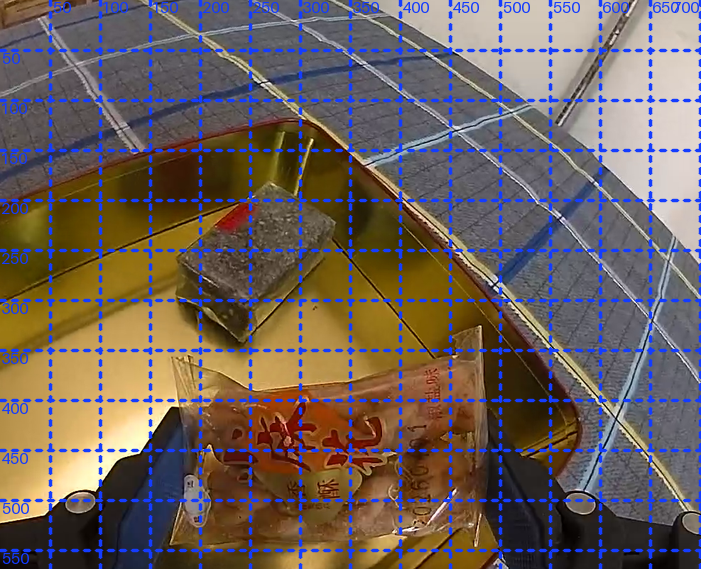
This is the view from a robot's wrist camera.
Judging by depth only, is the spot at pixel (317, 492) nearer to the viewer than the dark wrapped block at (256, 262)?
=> yes
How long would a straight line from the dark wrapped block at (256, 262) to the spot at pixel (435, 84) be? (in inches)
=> 11.7 inches
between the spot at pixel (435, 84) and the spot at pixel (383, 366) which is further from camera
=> the spot at pixel (435, 84)
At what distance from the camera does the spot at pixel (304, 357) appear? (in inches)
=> 6.9 inches
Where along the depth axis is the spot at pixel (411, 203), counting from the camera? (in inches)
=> 9.9 inches
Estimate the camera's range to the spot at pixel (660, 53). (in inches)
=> 15.4 inches
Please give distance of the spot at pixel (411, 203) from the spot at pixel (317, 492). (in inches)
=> 7.5 inches
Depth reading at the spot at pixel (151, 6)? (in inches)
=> 13.6 inches
